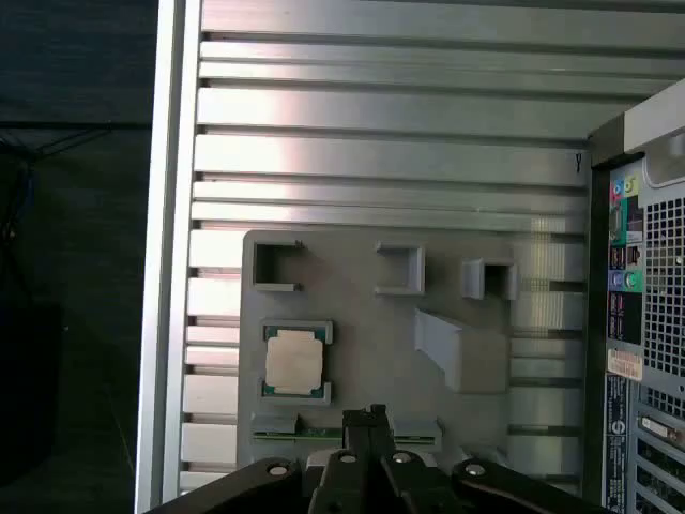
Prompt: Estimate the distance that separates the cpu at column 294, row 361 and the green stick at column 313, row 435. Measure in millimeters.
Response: approx. 59 millimeters

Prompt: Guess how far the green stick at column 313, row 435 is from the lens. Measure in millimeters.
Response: approx. 327 millimeters

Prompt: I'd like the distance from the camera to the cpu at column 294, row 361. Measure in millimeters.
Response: approx. 327 millimeters

